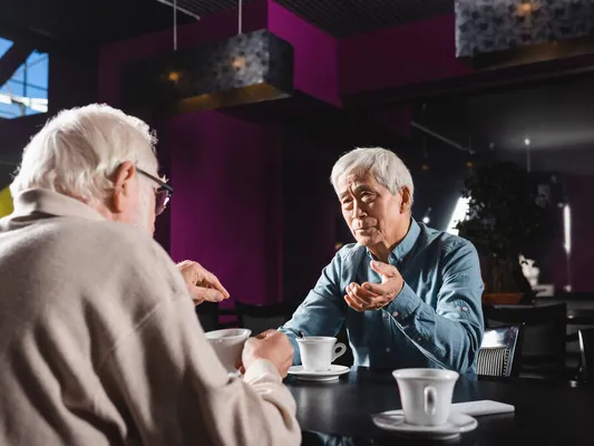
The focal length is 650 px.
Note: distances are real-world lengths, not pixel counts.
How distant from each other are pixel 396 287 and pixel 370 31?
4.20 m

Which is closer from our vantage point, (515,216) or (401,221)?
(401,221)

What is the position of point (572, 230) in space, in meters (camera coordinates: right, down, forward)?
(2.55, 0.07, 6.06)

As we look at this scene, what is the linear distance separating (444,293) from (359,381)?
489mm

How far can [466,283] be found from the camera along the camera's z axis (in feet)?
6.74

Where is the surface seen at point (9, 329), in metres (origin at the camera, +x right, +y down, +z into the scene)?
(-0.40, 0.15, 0.90)

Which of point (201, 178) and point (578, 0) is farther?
point (201, 178)

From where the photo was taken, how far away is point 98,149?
1086 mm

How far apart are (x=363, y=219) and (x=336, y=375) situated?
0.65 metres

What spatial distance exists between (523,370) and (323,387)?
8.58 ft

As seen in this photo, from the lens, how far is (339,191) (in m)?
2.33

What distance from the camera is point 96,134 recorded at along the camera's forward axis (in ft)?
3.57

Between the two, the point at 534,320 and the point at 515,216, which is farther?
the point at 515,216

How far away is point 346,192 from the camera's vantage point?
7.51 feet

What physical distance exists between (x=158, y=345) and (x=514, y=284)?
17.0 feet

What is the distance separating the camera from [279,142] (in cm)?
609

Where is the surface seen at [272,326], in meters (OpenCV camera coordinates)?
(-0.16, 0.66, 4.16)

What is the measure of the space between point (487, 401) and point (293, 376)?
62cm

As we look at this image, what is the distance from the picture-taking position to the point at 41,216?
1023 millimetres

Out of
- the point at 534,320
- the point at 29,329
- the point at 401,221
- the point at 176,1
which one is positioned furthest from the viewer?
the point at 176,1

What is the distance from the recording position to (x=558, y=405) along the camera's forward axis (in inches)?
55.6

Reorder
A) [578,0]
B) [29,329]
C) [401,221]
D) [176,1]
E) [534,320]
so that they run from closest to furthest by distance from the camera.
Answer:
[29,329]
[401,221]
[578,0]
[534,320]
[176,1]

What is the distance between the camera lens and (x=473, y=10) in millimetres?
3201
